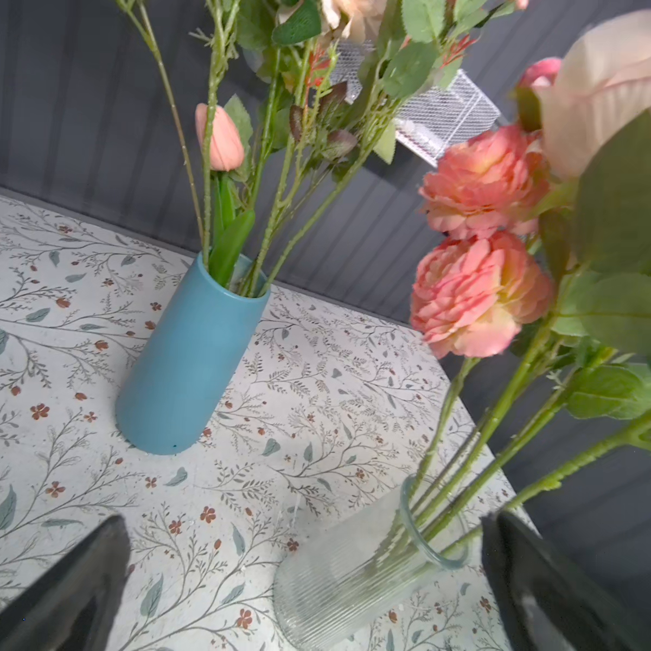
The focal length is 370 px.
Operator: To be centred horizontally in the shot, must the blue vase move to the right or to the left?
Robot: Right.
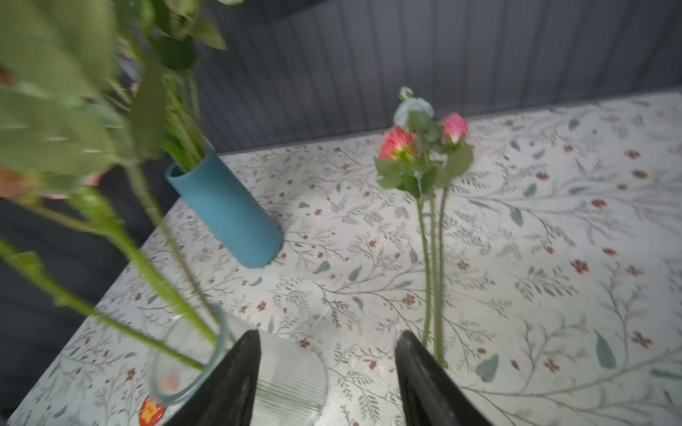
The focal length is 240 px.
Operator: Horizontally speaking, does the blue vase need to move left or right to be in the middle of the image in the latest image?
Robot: Right.
